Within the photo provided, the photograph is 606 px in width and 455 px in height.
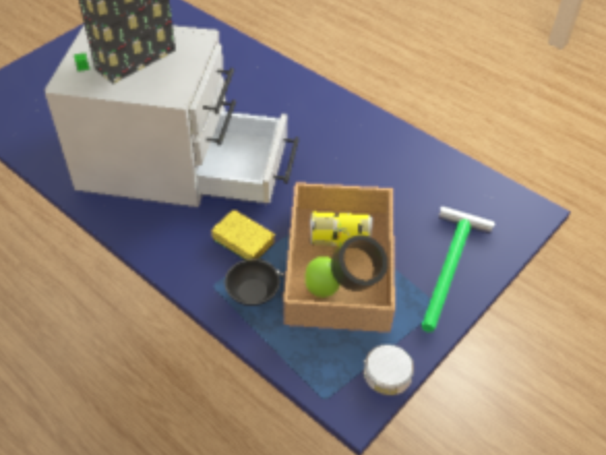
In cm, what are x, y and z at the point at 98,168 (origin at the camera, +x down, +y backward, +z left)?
(-12.6, -156.0, 43.6)

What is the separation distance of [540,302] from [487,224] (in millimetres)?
967

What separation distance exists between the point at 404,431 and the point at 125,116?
1216 mm

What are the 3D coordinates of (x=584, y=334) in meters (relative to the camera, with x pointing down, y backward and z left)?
(0.327, -2.334, -0.863)

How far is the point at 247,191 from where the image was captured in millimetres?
1575

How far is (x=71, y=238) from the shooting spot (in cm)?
253.6

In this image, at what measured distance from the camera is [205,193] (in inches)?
63.07

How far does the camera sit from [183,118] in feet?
4.630

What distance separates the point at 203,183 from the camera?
1578 millimetres

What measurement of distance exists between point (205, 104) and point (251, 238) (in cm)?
28.7

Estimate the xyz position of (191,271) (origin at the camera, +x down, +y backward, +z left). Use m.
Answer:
(0.089, -1.487, 0.226)

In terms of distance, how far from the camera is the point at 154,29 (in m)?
1.432

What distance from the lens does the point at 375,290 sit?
146.0 cm

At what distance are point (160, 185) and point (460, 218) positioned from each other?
63.3 centimetres

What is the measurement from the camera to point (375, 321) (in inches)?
54.28

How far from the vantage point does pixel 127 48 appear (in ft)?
4.625
